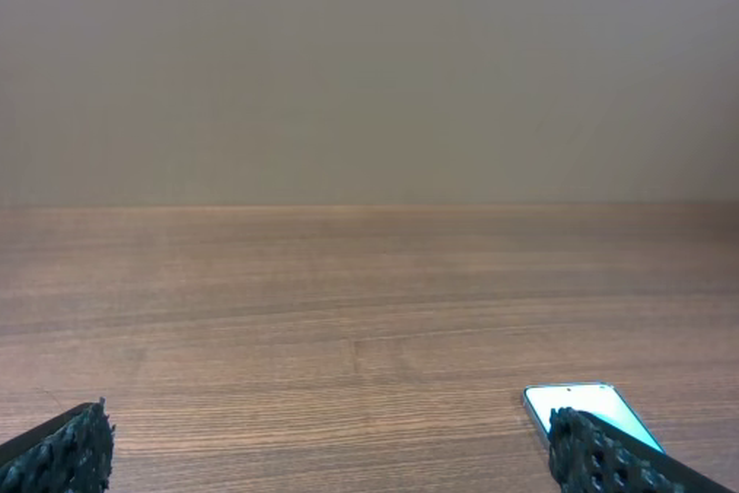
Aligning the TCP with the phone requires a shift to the right.
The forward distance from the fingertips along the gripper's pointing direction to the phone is 0.186m.
